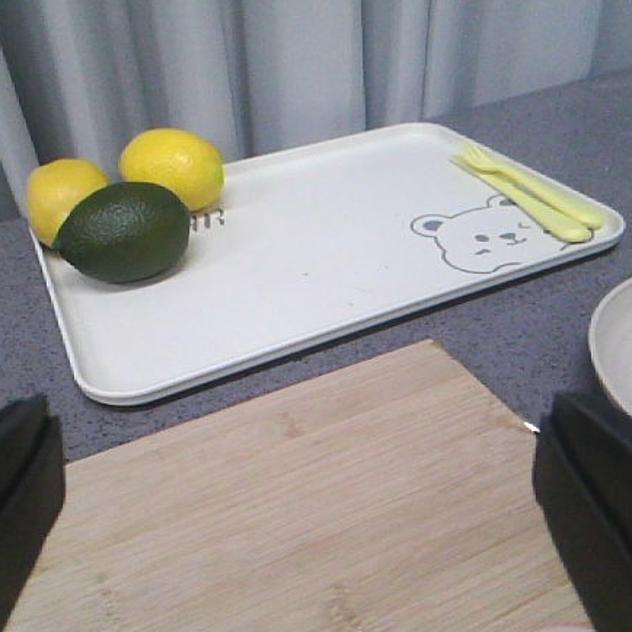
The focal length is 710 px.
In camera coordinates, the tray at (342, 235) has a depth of 524 millimeters.
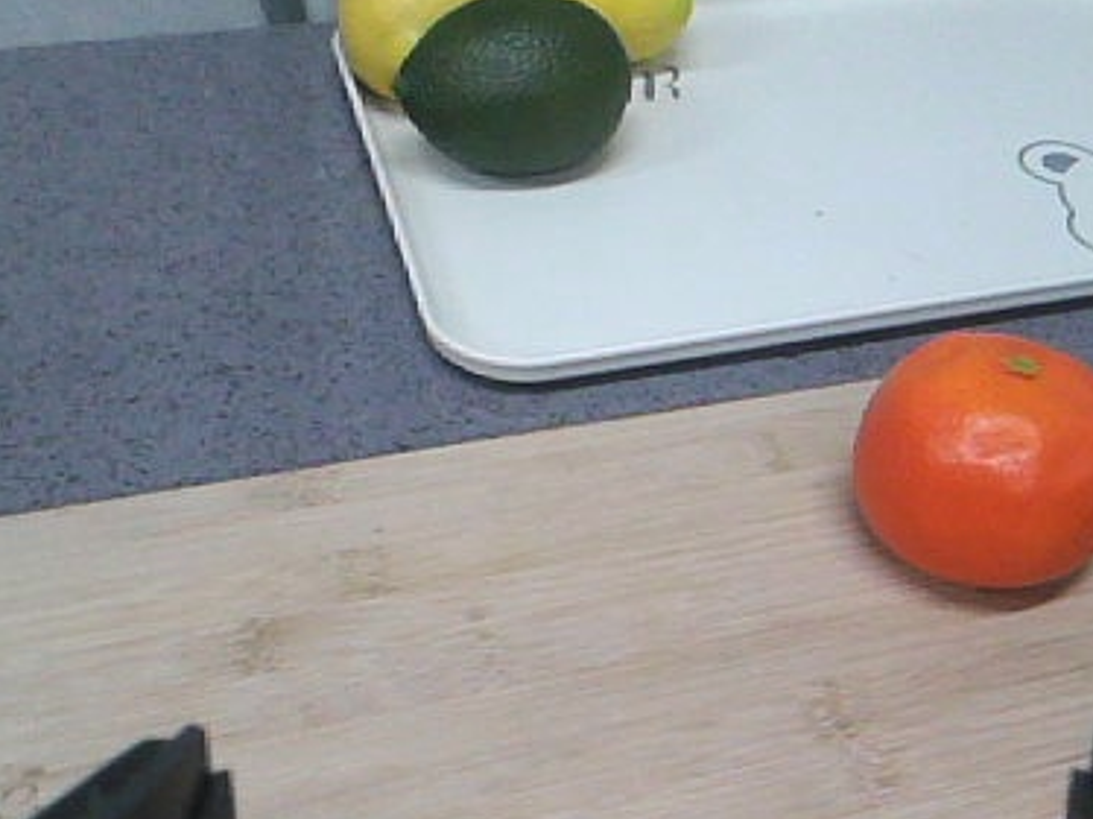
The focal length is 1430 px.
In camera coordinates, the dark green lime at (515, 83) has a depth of 506 millimeters.
